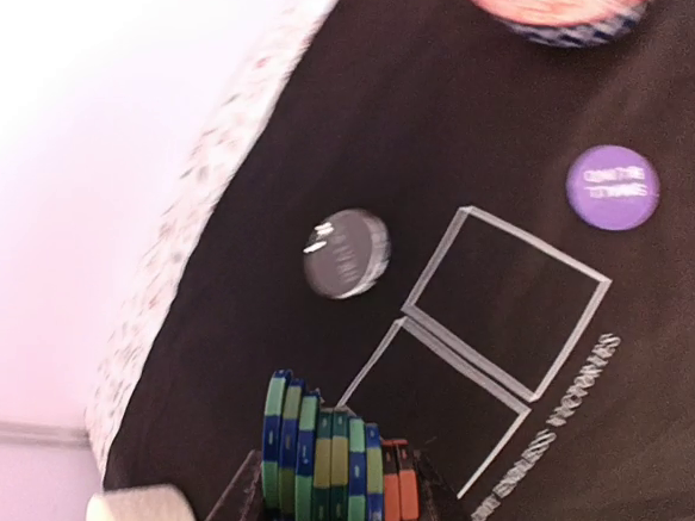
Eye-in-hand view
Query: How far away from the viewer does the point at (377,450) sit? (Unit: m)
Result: ~0.076 m.
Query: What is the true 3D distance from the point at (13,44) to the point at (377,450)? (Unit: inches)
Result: ~19.1 in.
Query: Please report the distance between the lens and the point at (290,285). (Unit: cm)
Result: ~30.7 cm.
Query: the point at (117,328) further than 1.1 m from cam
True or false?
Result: False.
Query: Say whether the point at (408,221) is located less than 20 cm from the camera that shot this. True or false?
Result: False.
